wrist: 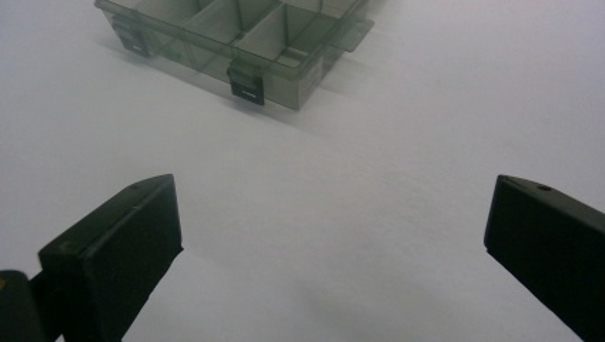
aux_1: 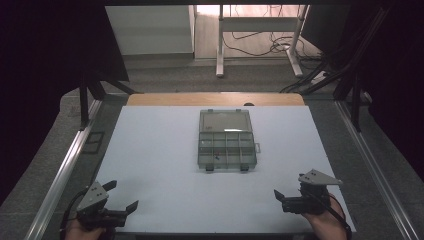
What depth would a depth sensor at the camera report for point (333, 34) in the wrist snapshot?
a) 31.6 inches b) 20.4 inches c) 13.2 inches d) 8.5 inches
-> d)
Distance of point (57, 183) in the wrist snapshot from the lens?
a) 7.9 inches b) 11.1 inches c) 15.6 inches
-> a)
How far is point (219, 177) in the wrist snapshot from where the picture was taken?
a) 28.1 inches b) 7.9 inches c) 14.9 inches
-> b)
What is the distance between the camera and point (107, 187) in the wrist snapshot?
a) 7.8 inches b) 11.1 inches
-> a)
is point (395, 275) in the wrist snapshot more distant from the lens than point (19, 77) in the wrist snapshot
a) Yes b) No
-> b)
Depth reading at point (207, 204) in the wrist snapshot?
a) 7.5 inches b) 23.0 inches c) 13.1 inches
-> a)
